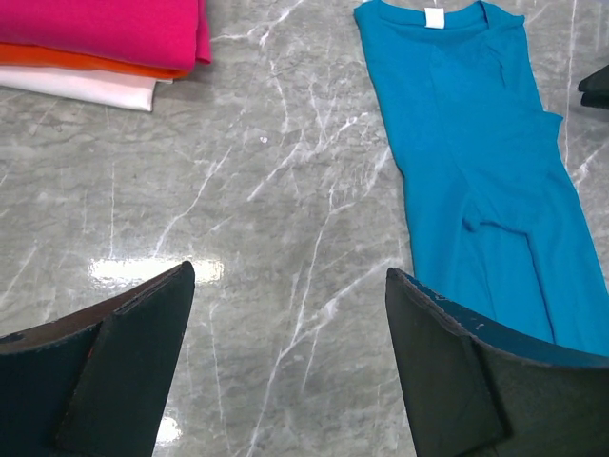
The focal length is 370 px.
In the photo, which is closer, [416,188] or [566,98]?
[416,188]

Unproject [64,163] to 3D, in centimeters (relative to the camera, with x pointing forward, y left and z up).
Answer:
(33.0, 21.4, 6.1)

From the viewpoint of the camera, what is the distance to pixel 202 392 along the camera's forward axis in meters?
0.317

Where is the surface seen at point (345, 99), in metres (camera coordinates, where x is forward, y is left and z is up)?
(0.412, -0.047, 0.145)

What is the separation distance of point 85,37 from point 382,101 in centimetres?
28.9

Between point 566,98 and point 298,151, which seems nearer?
point 298,151

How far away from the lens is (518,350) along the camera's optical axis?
7.0 centimetres

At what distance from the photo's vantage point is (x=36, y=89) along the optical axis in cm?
32.9

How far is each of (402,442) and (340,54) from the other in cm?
41.0

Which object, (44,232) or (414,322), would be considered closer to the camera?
(414,322)

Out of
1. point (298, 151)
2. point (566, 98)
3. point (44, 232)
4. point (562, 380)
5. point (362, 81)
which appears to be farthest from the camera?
point (566, 98)

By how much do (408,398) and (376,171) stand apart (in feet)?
1.018

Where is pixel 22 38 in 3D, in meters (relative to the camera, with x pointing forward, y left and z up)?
(0.289, 0.220, 0.151)

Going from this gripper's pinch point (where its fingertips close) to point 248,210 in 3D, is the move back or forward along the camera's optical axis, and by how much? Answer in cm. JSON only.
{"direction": "forward", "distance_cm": 21.1}

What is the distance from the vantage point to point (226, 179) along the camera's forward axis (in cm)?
36.2

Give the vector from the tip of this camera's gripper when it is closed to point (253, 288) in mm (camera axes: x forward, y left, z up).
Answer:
(197, 40, -35)

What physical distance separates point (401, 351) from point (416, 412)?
2.2 centimetres

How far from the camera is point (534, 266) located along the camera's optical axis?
42.4 centimetres

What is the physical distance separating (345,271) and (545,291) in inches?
9.34

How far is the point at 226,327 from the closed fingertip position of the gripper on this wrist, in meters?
0.206

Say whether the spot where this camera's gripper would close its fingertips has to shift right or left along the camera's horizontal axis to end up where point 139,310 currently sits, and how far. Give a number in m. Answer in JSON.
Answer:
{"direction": "left", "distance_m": 0.039}

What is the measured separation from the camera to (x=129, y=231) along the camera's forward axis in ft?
1.087

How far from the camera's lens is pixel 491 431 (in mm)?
67

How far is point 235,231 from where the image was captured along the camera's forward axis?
1.158 ft

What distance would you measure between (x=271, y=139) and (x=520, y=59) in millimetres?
351

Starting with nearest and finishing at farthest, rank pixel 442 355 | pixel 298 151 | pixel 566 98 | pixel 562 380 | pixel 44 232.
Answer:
pixel 562 380 < pixel 442 355 < pixel 44 232 < pixel 298 151 < pixel 566 98

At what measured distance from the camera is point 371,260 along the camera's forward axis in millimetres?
378
